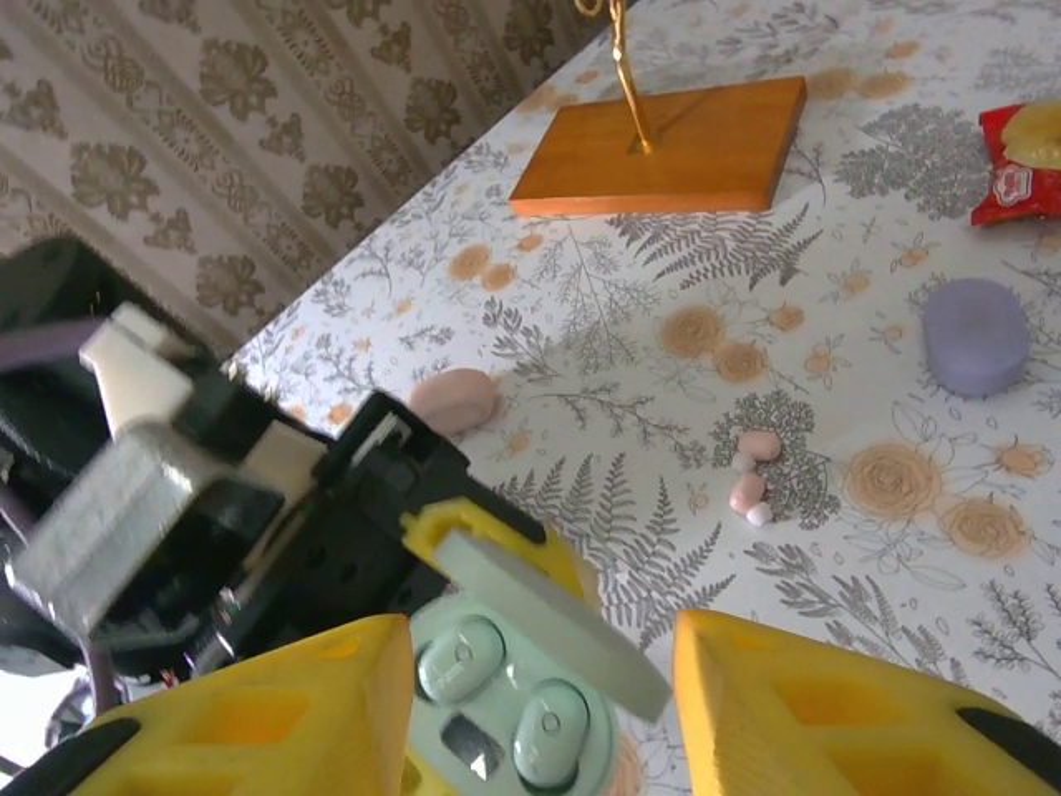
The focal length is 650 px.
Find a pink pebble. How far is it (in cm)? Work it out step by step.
Pixel: (750, 490)
Edges: (731, 508), (762, 477)
Span in pixels = √((762 − 731)² + (508 − 477)²) = 44 px
Physical span ≈ 2.2 cm
Depth = focal length × physical span ÷ span in pixels = 650 × 2.2 ÷ 44 = 32.5 cm
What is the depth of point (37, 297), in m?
0.182
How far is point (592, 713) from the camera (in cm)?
14.6
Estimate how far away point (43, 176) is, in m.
0.536
